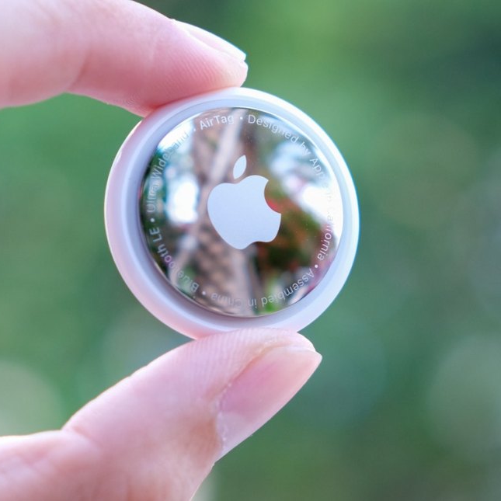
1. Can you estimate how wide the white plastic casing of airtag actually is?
Approximately 0.032 meters
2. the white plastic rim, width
Approximately 0.032 meters
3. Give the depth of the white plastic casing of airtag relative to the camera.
Approximately 0.143 meters
